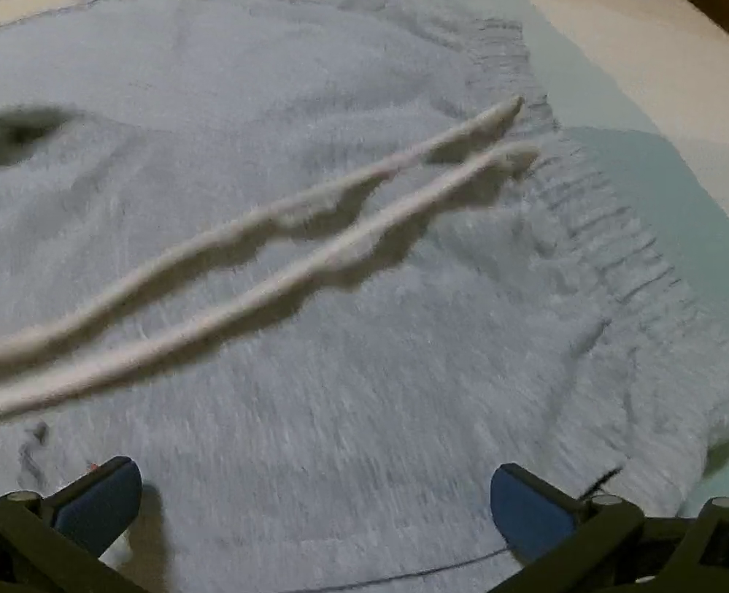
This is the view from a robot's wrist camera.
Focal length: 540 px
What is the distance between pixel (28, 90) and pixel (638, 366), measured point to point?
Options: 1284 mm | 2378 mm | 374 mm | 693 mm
374 mm
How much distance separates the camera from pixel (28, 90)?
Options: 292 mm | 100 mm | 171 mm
292 mm
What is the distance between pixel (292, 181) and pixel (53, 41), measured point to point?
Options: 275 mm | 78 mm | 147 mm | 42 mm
275 mm
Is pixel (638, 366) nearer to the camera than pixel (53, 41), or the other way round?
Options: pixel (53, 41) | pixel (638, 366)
pixel (638, 366)
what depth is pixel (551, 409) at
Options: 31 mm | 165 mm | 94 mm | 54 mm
165 mm
